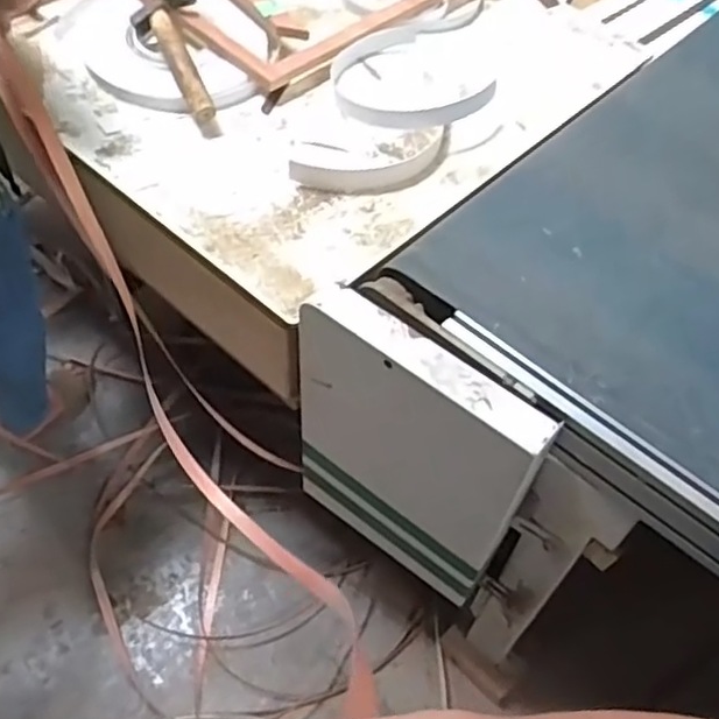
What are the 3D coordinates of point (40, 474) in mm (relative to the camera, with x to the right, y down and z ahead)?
(-734, 273, 1651)

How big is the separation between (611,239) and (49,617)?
1307 mm

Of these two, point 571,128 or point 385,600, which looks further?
point 385,600

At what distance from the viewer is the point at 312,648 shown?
1460mm

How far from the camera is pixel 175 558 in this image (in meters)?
1.556

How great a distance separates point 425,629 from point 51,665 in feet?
2.517

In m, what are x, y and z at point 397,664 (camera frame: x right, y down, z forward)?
(0.080, 0.634, 1.428)

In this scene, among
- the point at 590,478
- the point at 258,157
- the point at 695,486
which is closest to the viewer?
the point at 695,486

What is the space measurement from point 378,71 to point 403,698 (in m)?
1.154

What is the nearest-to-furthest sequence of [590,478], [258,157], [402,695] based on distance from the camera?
[590,478]
[258,157]
[402,695]

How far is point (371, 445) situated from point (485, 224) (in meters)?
0.342

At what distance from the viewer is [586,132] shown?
1.212m

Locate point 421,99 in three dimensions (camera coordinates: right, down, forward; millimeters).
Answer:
(101, -413, 1243)

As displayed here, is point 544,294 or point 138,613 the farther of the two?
point 138,613

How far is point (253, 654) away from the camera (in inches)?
56.82

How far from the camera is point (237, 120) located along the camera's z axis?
46.54 inches

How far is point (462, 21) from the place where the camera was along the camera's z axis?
143.5 centimetres

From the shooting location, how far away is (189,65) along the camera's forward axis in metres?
1.187

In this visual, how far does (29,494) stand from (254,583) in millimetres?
554

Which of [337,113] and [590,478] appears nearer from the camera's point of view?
[590,478]

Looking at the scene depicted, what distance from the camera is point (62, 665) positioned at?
1.401m

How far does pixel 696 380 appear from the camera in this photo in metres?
0.822

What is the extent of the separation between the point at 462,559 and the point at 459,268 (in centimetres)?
43.1
